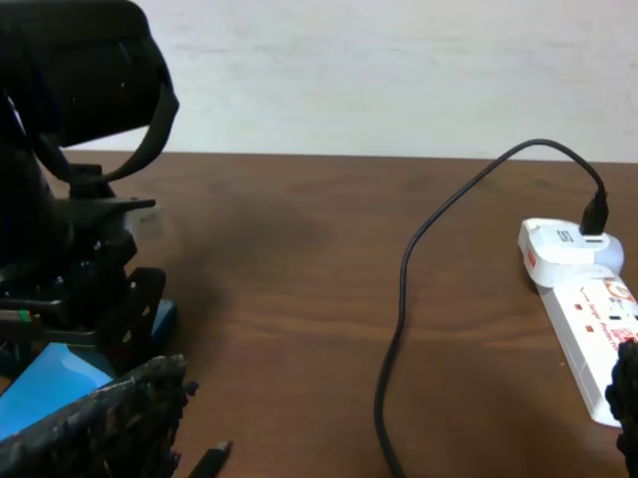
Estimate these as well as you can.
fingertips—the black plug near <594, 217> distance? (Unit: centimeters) Distance is 28.3 cm.
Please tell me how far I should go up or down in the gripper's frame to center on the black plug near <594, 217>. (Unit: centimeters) Move 4.9 cm down.
